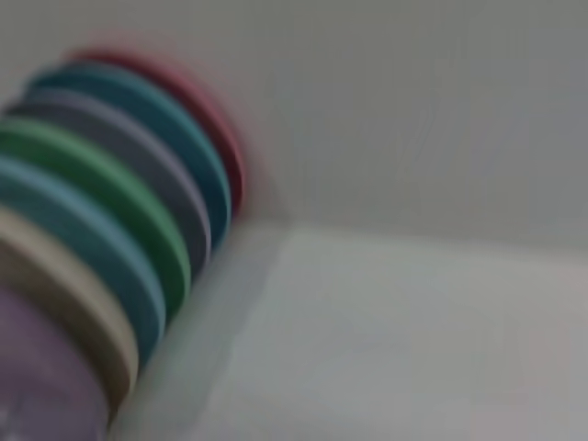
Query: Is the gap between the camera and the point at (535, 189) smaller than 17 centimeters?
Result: no
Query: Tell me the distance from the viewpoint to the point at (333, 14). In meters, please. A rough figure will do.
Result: 0.35 meters
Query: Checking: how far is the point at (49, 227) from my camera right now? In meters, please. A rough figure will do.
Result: 0.31 meters
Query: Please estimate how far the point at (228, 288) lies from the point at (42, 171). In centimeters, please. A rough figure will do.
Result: 18 centimeters
